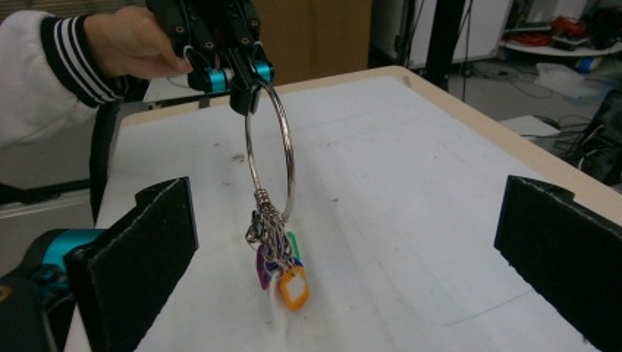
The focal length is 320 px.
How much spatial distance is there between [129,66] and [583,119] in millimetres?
2264

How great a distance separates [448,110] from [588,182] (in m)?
0.23

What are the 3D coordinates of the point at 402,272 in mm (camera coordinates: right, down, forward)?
(82, 86, 283)

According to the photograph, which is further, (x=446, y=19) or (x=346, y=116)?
(x=446, y=19)

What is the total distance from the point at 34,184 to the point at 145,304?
1.95 metres

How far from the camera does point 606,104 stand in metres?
1.27

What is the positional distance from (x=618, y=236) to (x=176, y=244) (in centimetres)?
9.5

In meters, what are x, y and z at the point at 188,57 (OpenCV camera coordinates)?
(-0.084, -0.081, 0.220)

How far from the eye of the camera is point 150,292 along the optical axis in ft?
0.22

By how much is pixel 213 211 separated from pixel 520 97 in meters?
2.26

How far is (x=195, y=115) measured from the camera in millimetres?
547

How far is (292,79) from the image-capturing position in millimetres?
1931

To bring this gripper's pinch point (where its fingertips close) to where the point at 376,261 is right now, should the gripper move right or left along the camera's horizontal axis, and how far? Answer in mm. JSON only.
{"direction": "right", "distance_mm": 51}

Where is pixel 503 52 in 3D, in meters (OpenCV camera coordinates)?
(1.520, -0.971, 2.488)

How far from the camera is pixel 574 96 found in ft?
6.54

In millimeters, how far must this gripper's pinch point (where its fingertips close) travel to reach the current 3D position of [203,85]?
149

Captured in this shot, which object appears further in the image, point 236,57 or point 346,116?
point 346,116

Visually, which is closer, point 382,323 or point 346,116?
point 382,323

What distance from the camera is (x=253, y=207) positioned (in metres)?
0.36

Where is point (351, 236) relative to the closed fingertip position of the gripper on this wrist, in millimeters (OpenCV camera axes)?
(32, 55, 206)

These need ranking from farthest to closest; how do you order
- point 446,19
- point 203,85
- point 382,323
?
1. point 446,19
2. point 382,323
3. point 203,85

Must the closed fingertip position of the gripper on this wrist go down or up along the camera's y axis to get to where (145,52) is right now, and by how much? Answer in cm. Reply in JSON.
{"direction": "up", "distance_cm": 10.5}

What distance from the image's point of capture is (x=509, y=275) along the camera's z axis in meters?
0.28

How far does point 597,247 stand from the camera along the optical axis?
0.07m

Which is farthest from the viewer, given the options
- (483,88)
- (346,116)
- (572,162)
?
(483,88)

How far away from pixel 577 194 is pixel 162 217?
1.517 ft

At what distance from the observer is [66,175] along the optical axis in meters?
1.57
